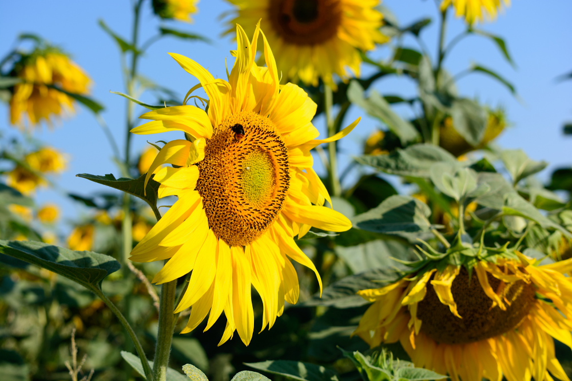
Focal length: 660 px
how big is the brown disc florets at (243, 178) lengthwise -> 3.6 in
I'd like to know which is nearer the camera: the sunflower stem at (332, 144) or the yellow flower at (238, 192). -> the yellow flower
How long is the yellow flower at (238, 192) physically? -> 8.4 in
